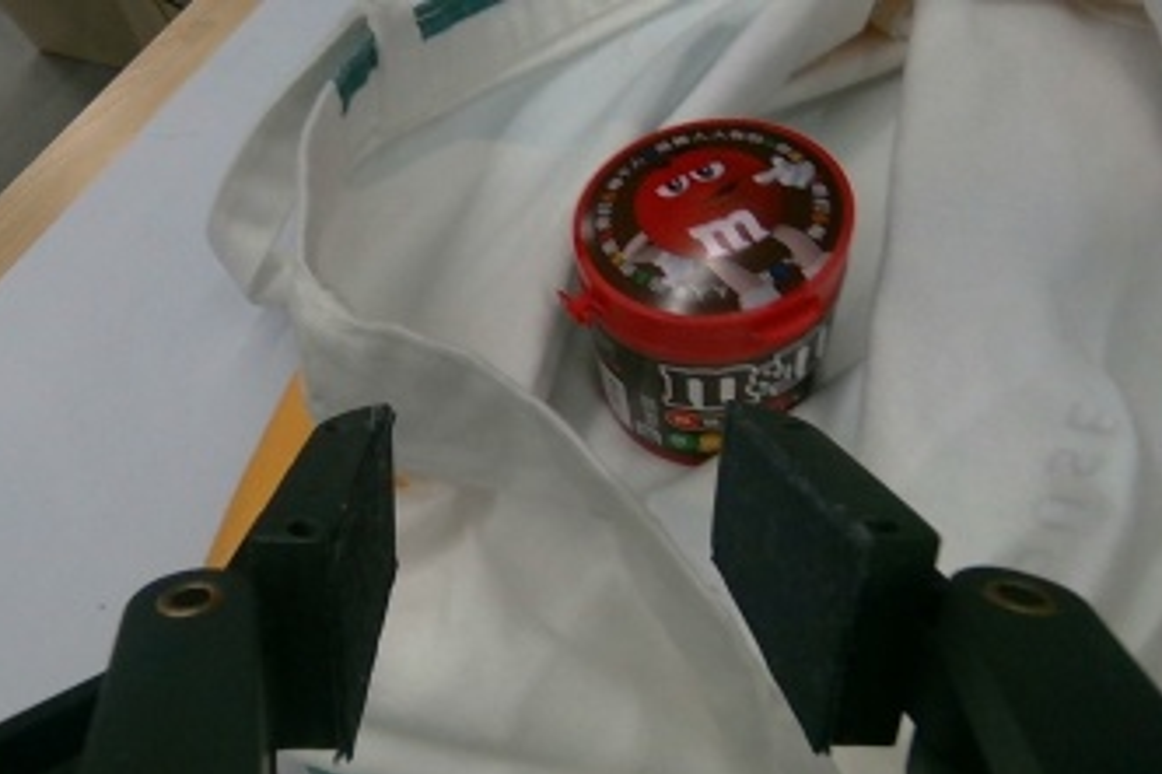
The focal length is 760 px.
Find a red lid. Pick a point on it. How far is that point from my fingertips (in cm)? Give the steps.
Where the fingertips would meet: pixel (545, 470), depth ≈ 11.4 cm
Red lid: pixel (712, 222), depth ≈ 17.3 cm
Forward = object depth - fingertip depth = 17.3 - 11.4 = 5.9 cm
Right of the fingertips ≈ 4.3 cm
Down from the fingertips ≈ -5.2 cm
Straight-line distance = sqrt(forward^2 + right^2 + down^2) = sqrt(5.9^2 + 4.3^2 + (-5.2)^2) = 9.0 cm
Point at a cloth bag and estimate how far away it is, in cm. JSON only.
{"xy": [579, 716], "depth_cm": 15.4}
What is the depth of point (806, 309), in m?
0.165
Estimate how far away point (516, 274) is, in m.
0.221
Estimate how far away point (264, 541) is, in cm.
7.3
